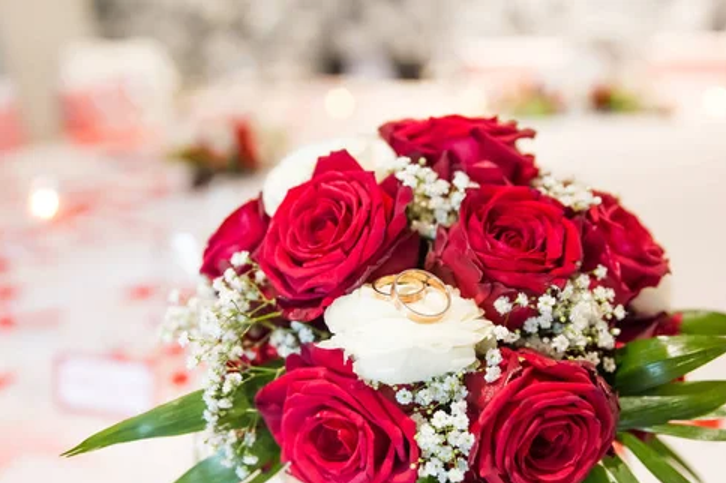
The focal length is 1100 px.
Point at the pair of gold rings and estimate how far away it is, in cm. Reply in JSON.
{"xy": [413, 293], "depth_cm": 43.9}
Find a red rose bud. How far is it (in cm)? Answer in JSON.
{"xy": [335, 237], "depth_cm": 45.3}
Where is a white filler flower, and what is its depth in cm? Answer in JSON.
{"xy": [405, 336], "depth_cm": 42.2}
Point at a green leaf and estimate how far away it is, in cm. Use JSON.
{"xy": [683, 401], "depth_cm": 47.9}
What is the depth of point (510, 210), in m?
0.471
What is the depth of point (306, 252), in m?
0.453
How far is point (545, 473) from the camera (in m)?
0.433
